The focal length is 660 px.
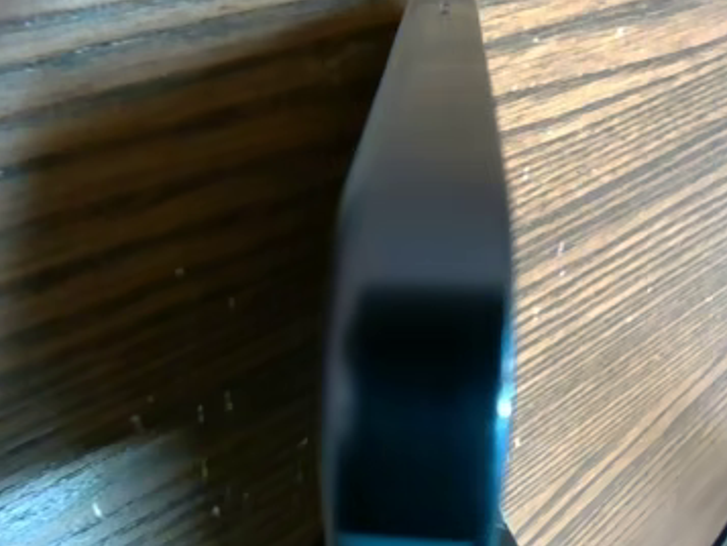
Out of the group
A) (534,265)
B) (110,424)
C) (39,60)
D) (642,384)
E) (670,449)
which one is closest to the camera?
(39,60)

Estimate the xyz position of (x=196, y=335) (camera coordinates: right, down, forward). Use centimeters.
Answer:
(-2.2, 0.8, 8.8)

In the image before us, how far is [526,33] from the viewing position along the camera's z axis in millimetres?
102

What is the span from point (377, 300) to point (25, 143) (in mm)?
44

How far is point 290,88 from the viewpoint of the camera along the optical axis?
0.082 m

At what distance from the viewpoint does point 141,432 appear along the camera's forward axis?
0.090m

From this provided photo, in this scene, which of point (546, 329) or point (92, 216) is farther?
point (546, 329)

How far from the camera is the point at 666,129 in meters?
0.138

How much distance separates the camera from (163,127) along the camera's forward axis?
2.93 inches

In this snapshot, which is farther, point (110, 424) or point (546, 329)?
point (546, 329)

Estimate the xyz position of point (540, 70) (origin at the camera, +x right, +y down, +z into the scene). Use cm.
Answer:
(2.9, -3.3, 10.7)

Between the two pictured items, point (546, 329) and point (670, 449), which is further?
point (670, 449)

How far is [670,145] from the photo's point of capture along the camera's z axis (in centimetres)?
14.1

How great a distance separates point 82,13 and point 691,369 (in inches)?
7.92

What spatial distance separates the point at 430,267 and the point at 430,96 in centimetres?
2.6

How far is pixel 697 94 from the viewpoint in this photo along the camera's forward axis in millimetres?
139

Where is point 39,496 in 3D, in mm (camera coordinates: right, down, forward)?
(-41, 28, 84)

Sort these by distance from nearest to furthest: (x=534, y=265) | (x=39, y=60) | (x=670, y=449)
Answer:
(x=39, y=60) → (x=534, y=265) → (x=670, y=449)

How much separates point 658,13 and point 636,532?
0.200m

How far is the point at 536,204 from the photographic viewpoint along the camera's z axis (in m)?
0.121

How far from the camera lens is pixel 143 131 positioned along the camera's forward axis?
2.89 inches

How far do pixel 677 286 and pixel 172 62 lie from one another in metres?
0.148

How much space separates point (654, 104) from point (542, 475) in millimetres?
97
